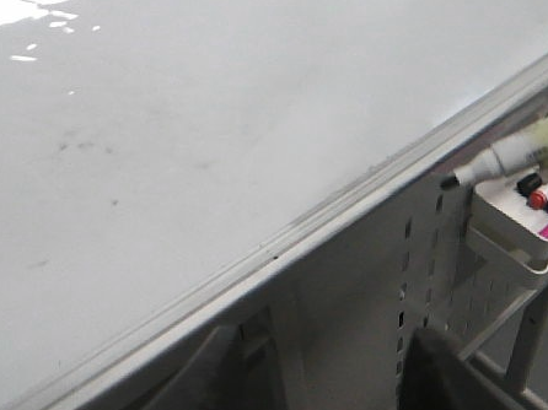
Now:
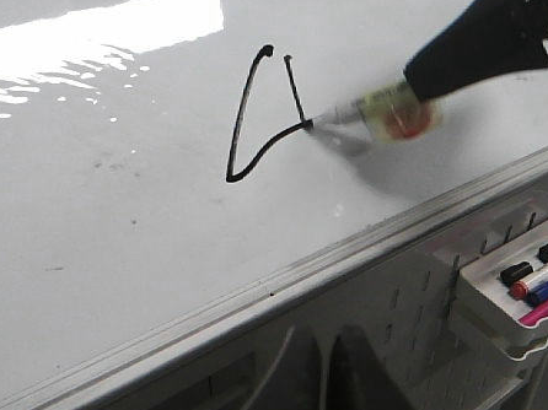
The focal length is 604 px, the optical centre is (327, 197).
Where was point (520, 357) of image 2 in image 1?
[542, 270]
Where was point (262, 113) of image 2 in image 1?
[238, 61]
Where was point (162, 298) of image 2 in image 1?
[159, 281]
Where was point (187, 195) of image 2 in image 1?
[168, 165]
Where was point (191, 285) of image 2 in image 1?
[187, 261]
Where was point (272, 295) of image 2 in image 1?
[276, 258]
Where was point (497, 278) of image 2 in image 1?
[513, 188]
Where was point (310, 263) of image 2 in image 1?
[312, 218]
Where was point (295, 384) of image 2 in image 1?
on the gripper
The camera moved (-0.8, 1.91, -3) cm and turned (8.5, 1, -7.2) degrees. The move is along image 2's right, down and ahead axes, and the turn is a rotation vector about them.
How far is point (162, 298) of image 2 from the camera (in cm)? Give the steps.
In image 1: (159, 281)
Lens distortion: small
With the camera's turn undone = (159, 281) rotated by (-8.5, -1, 7.2) degrees = (127, 352)
Shift in y = 352 - 298 = 54 px
Pixels from centre = 352 - 197 = 155 px
Depth = (focal length · move down - pixels from centre · move ahead) / shift = (604 · 1.91 - 155 · (-3)) / 54 = (1153.64 - (-465)) / 54 = 1618.64 / 54 = 30.0 cm
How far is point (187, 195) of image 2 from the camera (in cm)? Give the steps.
In image 1: (168, 165)
Lens distortion: small
With the camera's turn undone = (168, 165) rotated by (-8.5, -1, 7.2) degrees = (156, 234)
Shift in y = 234 - 195 = 39 px
Pixels from centre = 234 - 197 = 37 px
Depth = (focal length · move down - pixels from centre · move ahead) / shift = (604 · 1.91 - 37 · (-3)) / 39 = (1153.64 - (-111)) / 39 = 1264.64 / 39 = 32.4 cm
